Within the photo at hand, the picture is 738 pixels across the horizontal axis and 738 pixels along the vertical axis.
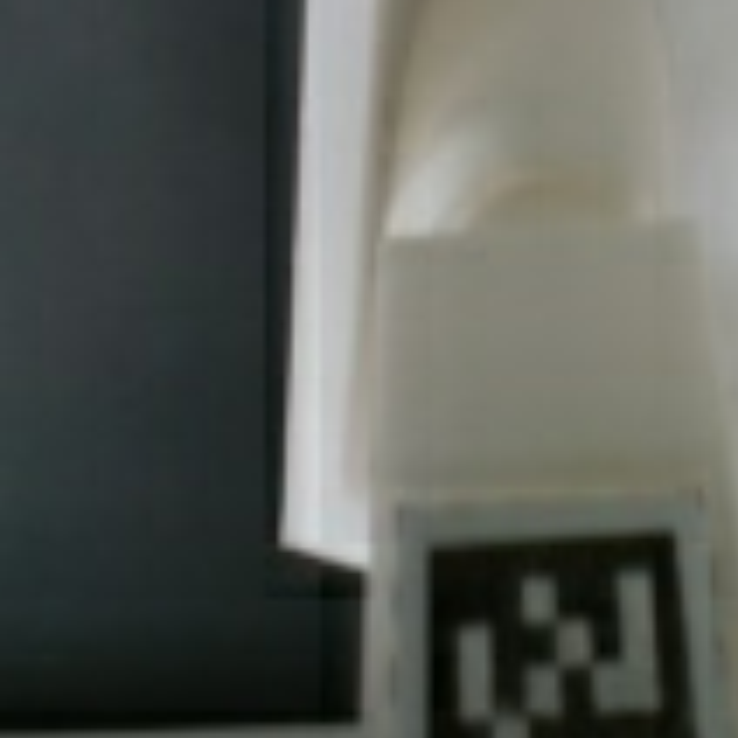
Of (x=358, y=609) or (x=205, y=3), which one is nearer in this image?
(x=205, y=3)

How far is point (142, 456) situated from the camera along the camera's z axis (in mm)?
175

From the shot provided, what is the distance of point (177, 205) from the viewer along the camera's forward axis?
6.11 inches

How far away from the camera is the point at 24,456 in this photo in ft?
0.585

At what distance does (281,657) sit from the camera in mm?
188

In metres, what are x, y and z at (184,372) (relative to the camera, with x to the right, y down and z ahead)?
(-0.027, 0.000, 0.167)

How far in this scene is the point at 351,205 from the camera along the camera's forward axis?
0.114 meters

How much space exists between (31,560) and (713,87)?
11.8 centimetres

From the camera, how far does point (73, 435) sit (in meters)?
0.175

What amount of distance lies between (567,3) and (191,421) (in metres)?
0.075

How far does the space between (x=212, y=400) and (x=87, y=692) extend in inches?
1.98

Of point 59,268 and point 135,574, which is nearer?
point 59,268

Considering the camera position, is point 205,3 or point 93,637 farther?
point 93,637

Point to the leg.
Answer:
(560, 476)

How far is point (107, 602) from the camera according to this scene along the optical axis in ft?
0.620

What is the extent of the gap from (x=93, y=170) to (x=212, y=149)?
0.055 ft

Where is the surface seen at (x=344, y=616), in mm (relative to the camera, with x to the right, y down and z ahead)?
(-4, 23, 182)

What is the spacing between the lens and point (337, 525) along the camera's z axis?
0.129 metres
